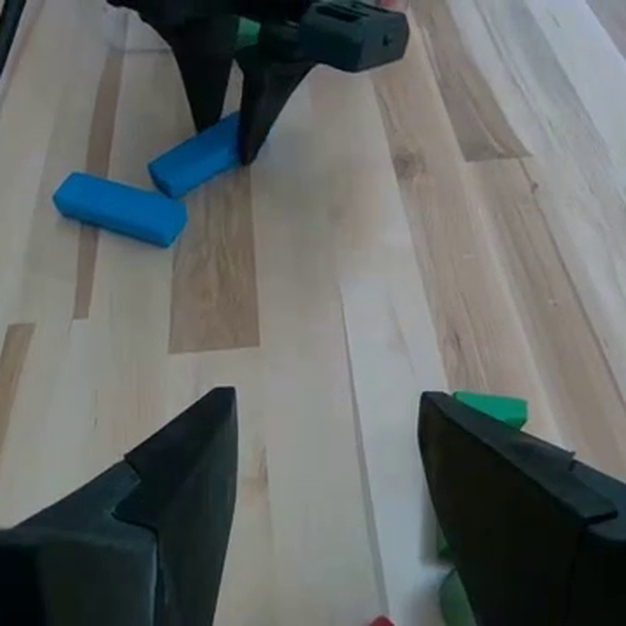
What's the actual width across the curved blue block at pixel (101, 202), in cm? 2.7 cm.
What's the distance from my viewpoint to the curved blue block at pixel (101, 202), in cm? 31.9 cm.
